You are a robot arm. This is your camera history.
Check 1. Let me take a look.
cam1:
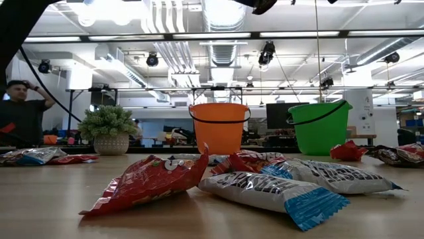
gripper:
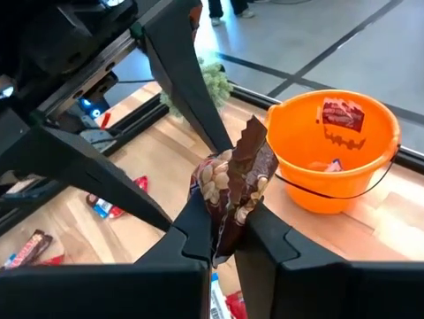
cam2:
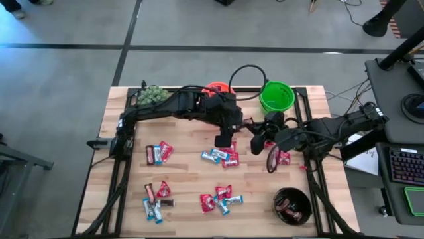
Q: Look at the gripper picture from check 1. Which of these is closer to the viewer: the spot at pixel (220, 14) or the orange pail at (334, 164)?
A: Should be the orange pail at (334, 164).
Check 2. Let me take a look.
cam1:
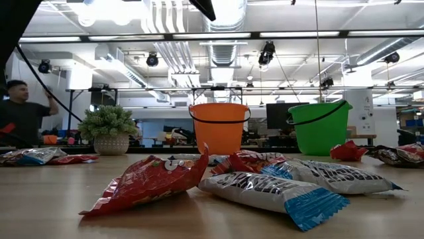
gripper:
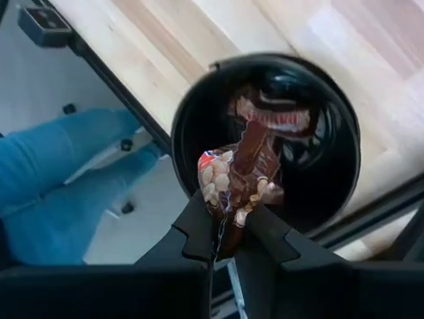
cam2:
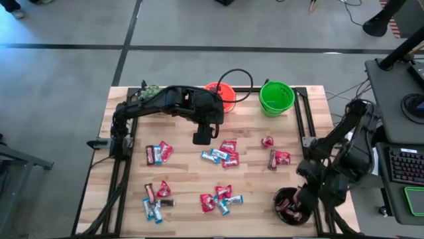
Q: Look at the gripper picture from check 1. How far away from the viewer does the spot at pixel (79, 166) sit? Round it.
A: Roughly 0.12 meters from the viewpoint.
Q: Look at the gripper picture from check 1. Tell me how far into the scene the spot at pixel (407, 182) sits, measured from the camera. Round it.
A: 0.45 meters or so.
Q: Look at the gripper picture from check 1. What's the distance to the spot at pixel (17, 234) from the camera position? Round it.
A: Depth: 0.58 meters.
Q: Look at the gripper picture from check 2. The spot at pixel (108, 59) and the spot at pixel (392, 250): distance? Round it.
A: 0.38 meters or so.
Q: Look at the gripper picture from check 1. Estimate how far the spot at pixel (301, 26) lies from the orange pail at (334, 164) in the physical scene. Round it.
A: Roughly 2.70 meters in a straight line.
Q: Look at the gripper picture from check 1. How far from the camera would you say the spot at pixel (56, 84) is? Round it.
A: 0.13 meters.
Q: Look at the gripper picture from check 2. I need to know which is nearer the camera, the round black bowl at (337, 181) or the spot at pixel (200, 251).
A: Going with the spot at pixel (200, 251).
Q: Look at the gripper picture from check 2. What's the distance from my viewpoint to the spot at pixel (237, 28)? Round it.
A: Roughly 0.31 meters.
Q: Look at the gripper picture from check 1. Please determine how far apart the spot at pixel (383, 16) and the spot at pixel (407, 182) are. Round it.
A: About 2.68 meters apart.
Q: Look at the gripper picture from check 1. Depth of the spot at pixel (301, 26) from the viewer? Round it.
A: 2.76 meters.
